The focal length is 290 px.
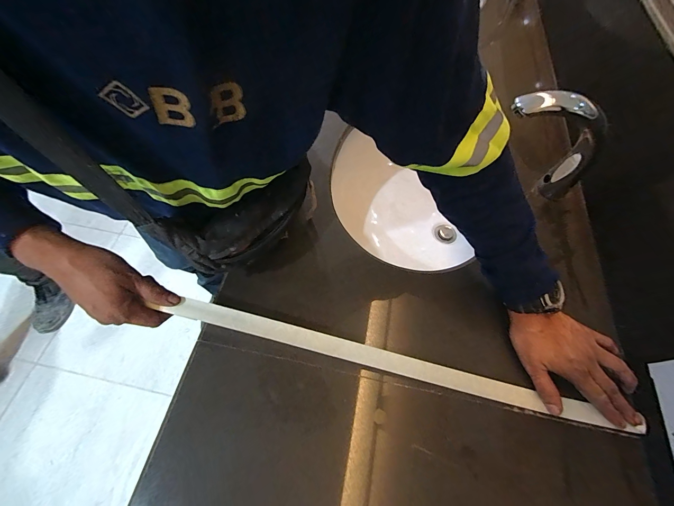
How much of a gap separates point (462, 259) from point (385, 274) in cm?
24.6

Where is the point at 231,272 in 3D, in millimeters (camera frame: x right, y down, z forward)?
(-161, 30, 448)

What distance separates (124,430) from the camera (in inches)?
41.37

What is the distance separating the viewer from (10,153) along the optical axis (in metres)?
0.24

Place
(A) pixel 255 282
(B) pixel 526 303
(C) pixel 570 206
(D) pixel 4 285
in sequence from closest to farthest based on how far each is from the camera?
(B) pixel 526 303, (A) pixel 255 282, (C) pixel 570 206, (D) pixel 4 285

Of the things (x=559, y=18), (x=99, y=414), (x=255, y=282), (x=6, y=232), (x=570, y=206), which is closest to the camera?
(x=6, y=232)

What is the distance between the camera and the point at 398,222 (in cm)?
73.4

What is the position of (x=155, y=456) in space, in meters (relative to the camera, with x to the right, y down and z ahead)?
(-0.213, 0.238, 0.343)

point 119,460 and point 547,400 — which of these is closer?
point 547,400

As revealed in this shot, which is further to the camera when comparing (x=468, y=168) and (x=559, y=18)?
(x=559, y=18)

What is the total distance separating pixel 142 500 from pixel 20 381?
1.31m

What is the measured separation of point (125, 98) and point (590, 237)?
2.157 ft

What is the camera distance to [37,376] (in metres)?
1.14

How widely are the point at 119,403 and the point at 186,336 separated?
308 millimetres

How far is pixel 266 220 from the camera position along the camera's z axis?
0.39 m

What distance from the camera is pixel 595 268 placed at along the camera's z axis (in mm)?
476

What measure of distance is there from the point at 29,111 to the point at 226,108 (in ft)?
0.39

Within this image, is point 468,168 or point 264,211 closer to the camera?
point 468,168

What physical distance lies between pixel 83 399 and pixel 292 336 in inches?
47.84

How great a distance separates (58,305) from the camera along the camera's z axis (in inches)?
48.16

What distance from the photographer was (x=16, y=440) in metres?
1.04

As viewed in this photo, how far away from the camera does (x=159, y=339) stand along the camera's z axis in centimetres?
119.7

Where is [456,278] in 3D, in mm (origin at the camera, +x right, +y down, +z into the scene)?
(211, 45, 518)
